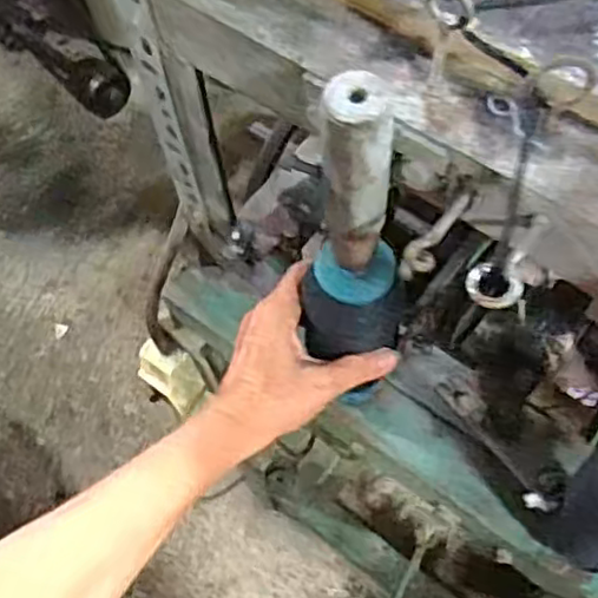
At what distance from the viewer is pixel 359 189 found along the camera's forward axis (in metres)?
0.357

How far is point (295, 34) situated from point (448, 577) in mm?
1124

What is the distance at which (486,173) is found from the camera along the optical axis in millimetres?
348

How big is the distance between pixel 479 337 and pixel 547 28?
23.3 cm

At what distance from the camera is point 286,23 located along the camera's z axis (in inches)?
15.39

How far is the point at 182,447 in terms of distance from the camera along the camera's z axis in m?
0.426

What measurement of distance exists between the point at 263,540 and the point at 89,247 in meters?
0.704

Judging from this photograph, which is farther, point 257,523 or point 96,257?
point 96,257

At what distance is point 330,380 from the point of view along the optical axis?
0.468 m

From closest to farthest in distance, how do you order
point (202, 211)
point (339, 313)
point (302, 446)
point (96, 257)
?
point (339, 313), point (202, 211), point (302, 446), point (96, 257)

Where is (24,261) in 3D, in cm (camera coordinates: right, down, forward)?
(-57.3, -7.9, 161.8)

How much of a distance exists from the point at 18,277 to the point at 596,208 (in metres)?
1.456

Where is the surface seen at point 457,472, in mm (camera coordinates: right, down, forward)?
(121, 132, 592)

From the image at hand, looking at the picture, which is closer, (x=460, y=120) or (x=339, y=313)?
(x=460, y=120)

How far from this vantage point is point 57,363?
1.483 m

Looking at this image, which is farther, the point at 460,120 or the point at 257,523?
the point at 257,523

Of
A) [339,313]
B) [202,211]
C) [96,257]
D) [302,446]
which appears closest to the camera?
[339,313]

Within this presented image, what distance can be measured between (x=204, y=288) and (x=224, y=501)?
2.395 ft

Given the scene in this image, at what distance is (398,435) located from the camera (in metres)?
0.608

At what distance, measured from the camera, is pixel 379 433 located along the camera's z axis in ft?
2.000

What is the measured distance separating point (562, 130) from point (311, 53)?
0.125 m

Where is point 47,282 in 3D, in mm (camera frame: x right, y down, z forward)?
(-514, -34, 1590)

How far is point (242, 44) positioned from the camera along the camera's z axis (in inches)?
15.67
